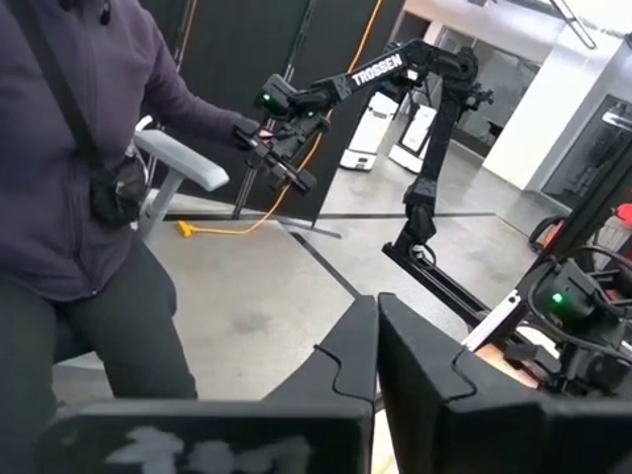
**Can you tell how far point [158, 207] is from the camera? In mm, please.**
1141 millimetres.

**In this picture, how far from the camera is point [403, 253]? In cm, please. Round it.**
85 centimetres.

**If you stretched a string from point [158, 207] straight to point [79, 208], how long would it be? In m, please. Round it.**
0.51 metres.

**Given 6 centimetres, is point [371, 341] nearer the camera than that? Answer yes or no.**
No.

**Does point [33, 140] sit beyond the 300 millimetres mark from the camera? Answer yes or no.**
Yes.

